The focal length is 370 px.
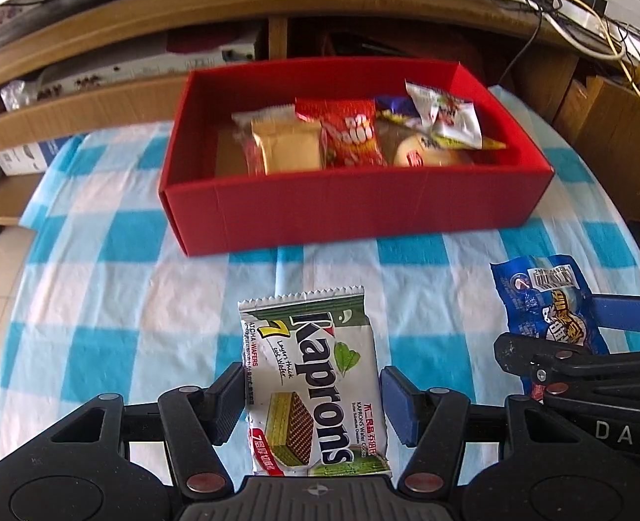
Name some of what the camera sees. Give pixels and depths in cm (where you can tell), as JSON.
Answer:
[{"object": "blue-and-white checked worktop", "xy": [121, 311], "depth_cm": 23.5}, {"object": "white pouch", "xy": [442, 115], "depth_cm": 26.8}, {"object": "red bag", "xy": [353, 135], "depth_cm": 32.3}, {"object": "tan wafer pack", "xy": [289, 144], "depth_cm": 25.6}, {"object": "red box", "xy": [353, 202], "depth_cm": 24.4}, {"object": "cardboard carton", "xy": [635, 152]}]

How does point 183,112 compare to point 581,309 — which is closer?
point 581,309

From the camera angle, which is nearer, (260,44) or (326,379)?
(326,379)

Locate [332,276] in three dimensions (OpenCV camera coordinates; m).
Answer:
(0.009, 0.011, 0.261)

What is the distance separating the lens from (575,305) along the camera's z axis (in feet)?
0.523

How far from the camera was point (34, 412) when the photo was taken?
0.184 meters

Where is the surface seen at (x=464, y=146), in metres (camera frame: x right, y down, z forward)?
(0.110, -0.088, 0.260)

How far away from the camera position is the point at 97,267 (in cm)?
25.5

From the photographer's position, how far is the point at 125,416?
8.2cm

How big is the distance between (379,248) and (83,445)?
242 mm

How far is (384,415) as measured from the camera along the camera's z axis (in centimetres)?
14.0

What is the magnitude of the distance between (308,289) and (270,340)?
4.23 inches

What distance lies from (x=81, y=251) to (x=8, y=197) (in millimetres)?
481

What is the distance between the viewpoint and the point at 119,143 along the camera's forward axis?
356 mm

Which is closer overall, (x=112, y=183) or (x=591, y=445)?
(x=591, y=445)

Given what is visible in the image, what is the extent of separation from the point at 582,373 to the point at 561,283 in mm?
85

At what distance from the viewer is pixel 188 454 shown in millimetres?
66

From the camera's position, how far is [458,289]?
25.8cm
